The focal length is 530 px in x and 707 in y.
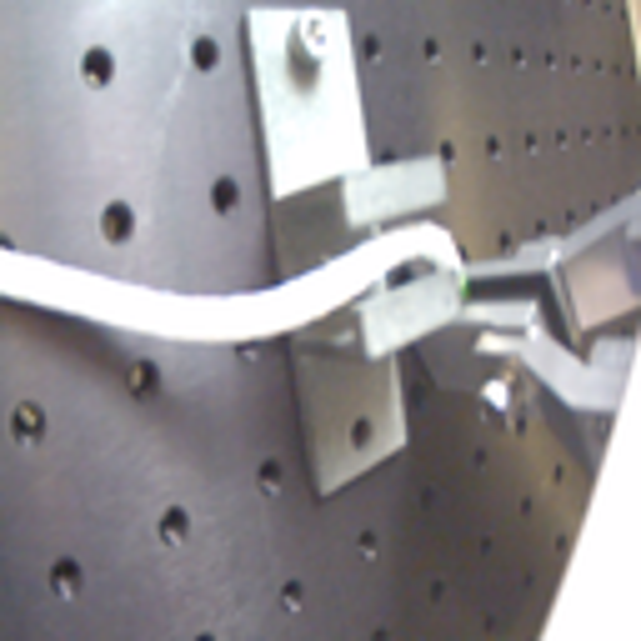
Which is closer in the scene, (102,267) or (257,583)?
(102,267)

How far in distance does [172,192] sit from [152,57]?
2.3 cm

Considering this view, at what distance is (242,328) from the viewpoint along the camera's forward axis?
0.320 feet

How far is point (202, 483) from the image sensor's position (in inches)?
4.42

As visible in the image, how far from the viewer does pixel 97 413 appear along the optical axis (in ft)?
0.323

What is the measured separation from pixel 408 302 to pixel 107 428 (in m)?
0.064

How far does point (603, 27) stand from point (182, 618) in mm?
268

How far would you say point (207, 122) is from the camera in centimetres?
11.2

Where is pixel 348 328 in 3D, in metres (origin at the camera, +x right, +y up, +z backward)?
(0.005, -0.001, -0.108)

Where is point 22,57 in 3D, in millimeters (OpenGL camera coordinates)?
(-60, 40, -87)

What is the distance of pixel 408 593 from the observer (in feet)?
0.495

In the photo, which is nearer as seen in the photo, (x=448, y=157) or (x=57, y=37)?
(x=57, y=37)

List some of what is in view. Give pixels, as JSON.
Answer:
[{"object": "cable", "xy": [177, 297]}]

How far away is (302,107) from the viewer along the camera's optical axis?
0.123 m

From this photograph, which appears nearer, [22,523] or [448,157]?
[22,523]

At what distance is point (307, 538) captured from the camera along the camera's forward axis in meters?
0.129

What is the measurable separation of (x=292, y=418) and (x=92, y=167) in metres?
0.063

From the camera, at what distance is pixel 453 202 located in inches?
6.23
